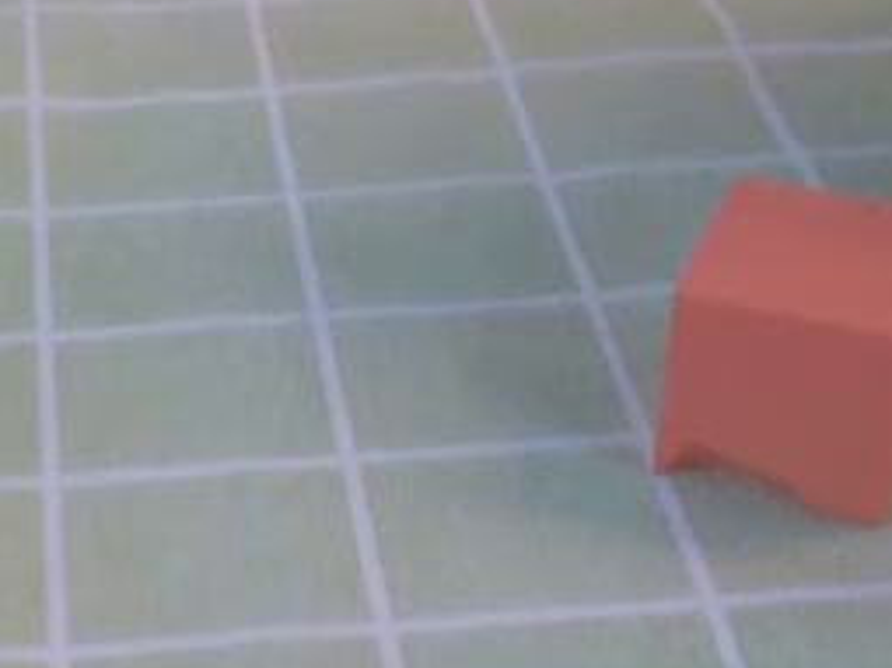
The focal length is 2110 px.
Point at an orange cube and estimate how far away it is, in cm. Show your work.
Pixel: (806, 351)
Opposite edges: (769, 485), (837, 192)
Size in pixels = sqrt((837 - 769)^2 + (485 - 192)^2) = 301 px
Physical size: about 4.6 cm
Depth = focal length * physical size / size in pixels = 2110 * 4.6 / 301 = 32.2 cm
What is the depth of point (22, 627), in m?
0.313
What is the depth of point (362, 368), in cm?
35.6
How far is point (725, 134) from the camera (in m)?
0.405
